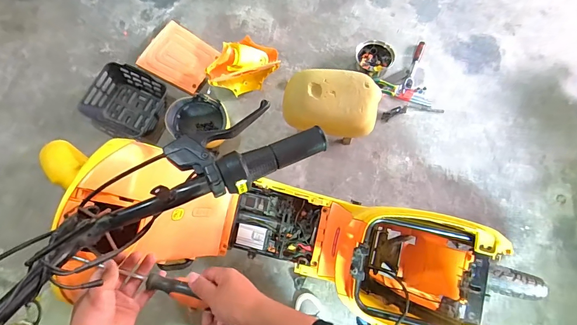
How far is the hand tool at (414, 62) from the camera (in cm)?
151.0
